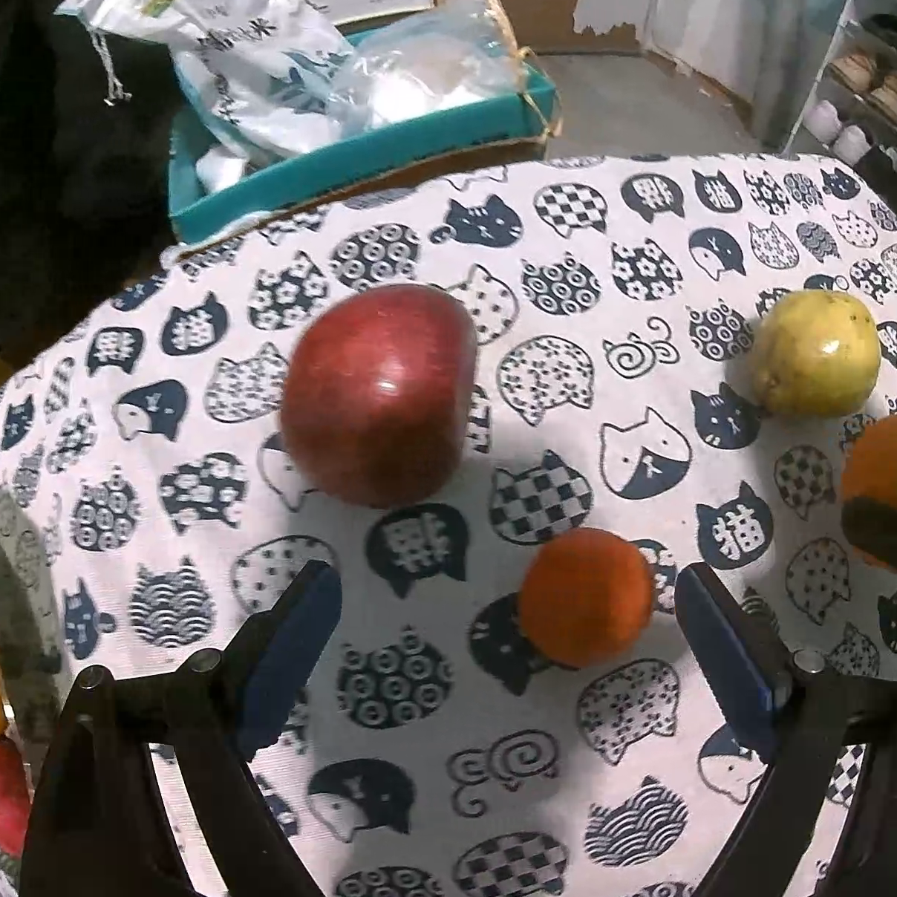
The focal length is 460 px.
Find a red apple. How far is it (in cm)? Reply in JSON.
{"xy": [379, 391], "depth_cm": 11.4}
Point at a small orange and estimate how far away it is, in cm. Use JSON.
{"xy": [586, 595], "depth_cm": 12.5}
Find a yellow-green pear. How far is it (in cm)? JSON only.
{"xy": [817, 354], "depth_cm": 14.9}
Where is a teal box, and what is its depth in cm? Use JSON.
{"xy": [360, 154], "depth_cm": 29.2}
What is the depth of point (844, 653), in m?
0.143
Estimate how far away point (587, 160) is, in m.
0.225
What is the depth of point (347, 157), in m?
0.289
